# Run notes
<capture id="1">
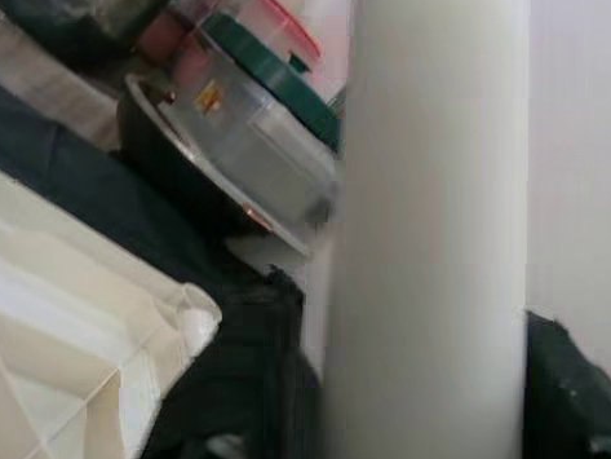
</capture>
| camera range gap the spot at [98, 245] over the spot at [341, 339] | 16 inches |
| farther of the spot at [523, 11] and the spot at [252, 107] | the spot at [252, 107] |
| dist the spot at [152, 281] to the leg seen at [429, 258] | 18 inches |
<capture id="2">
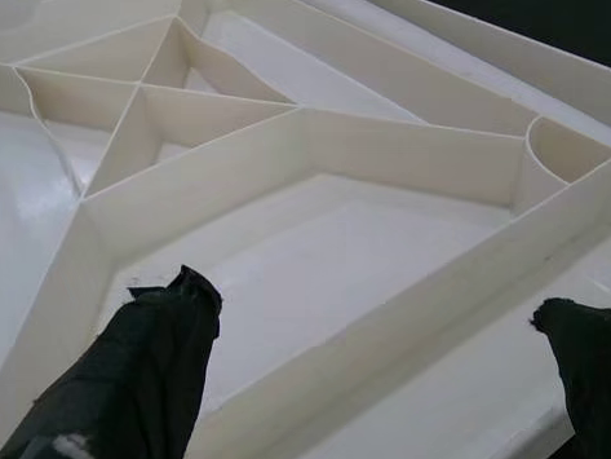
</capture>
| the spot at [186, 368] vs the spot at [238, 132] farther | the spot at [238, 132] |
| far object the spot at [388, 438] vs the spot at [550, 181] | the spot at [550, 181] |
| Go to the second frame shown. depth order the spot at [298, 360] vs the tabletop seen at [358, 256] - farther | the tabletop seen at [358, 256] |
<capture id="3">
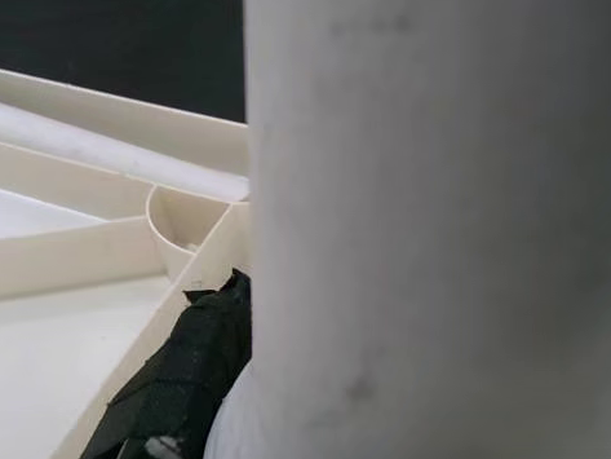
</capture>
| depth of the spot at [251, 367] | 3 inches |
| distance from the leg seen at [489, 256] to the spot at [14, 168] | 11 inches |
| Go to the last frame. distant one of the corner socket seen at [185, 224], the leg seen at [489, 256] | the corner socket |
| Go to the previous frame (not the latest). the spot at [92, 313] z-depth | 8 inches |
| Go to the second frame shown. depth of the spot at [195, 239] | 9 inches |
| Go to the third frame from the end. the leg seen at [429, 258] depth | 3 inches |
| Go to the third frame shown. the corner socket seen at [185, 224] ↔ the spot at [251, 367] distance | 7 inches |
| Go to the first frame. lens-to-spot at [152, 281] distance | 20 inches |
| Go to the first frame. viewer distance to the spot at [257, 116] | 32 inches |
